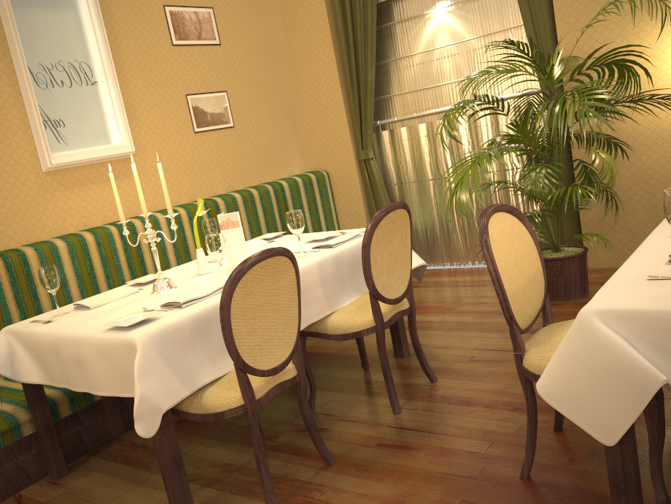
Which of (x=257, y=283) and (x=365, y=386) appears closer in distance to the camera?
(x=257, y=283)

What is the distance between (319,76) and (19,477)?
4031 mm

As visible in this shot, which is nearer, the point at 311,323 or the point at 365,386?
the point at 311,323

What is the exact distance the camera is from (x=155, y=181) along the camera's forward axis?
4.62 metres

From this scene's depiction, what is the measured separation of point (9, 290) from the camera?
358cm

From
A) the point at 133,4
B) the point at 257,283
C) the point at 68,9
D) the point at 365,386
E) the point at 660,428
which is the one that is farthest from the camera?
the point at 133,4

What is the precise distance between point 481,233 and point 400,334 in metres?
1.59

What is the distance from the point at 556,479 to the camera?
2.26m

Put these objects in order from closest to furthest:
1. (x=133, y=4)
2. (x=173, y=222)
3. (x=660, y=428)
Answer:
(x=660, y=428), (x=173, y=222), (x=133, y=4)

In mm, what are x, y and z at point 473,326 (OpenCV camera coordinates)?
(850, 460, 3990)

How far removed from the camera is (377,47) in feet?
18.4

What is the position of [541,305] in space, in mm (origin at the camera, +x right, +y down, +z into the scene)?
(768, 200, 2424)

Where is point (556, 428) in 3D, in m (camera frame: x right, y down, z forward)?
(0.87, 0.70, 2.57)

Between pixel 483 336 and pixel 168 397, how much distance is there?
2.12 m

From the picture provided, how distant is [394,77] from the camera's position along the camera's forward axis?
558 centimetres

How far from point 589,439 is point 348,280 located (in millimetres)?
1301

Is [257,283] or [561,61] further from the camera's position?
[561,61]

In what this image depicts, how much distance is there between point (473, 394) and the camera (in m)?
3.05

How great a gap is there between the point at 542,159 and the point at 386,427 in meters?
2.06

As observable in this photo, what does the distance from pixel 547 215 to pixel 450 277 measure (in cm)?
139

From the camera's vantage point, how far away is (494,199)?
17.3 ft

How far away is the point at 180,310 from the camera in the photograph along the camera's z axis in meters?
2.52

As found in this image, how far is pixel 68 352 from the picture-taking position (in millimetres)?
2528
